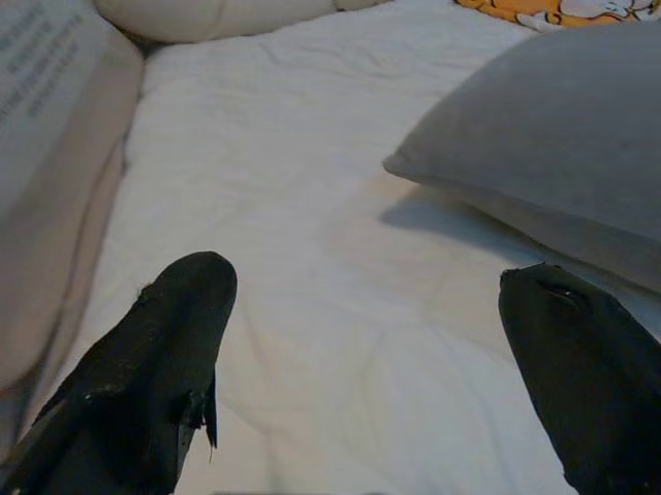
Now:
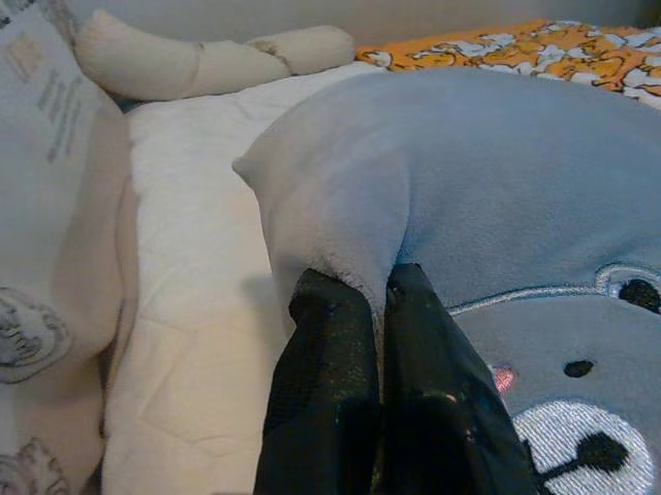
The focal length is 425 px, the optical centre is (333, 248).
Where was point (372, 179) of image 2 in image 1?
out of view
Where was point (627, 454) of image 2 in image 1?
out of view
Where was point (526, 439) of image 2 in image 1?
out of view
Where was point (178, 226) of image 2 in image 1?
[159, 206]
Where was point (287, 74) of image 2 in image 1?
[333, 10]
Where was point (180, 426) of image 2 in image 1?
out of view
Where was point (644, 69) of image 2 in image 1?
out of view
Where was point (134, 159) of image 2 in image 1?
[139, 114]
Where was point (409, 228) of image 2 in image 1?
out of view
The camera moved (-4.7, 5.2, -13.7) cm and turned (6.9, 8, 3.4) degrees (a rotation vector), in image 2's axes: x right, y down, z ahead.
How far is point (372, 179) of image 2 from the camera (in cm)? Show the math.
In image 1: out of view, so can't triangulate
Estimated depth ≈ 10.5 cm
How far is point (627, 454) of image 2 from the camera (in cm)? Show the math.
In image 1: out of view, so can't triangulate
Estimated depth ≈ 7.8 cm
